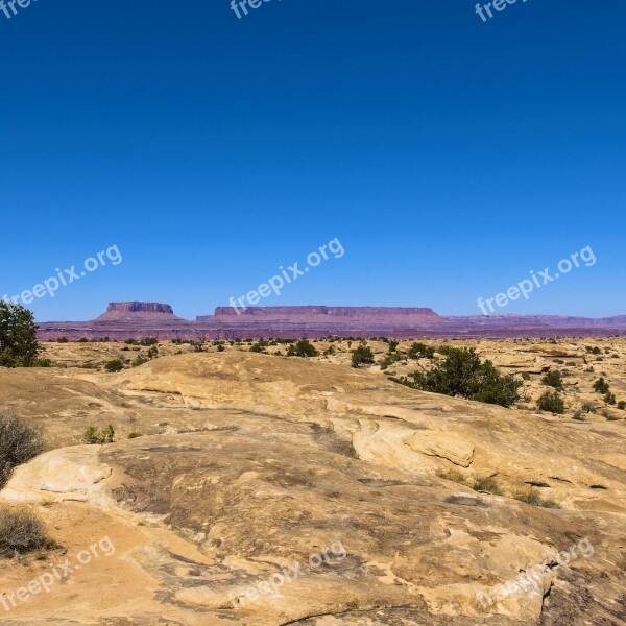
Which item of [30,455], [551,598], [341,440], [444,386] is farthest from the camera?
[444,386]

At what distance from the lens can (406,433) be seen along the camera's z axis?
39.9ft

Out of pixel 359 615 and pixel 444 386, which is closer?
pixel 359 615

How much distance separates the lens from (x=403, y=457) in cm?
1173

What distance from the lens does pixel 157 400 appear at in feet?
51.5

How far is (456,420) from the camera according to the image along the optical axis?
42.4 feet

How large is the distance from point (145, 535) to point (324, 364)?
1136 centimetres

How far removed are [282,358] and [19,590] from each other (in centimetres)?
1237

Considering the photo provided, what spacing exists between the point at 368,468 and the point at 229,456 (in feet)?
9.30

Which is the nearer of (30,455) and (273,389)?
(30,455)

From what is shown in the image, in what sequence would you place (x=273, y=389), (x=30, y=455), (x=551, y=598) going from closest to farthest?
(x=551, y=598) → (x=30, y=455) → (x=273, y=389)

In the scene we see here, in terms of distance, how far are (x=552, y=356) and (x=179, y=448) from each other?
2078 inches

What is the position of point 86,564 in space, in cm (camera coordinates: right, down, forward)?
(-313, 347, 736)

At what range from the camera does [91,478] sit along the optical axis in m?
9.66

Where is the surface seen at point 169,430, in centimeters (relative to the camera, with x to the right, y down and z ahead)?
(-351, 287, 1307)

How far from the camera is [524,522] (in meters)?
8.62

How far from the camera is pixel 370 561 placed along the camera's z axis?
6926mm

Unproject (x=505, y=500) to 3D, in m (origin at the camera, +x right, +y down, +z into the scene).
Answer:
(3.39, 3.30, 9.41)

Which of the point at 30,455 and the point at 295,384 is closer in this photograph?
the point at 30,455

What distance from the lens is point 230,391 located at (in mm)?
16094

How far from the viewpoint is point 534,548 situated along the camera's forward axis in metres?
7.66

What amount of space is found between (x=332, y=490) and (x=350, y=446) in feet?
12.7

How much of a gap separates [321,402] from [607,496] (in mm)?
7399
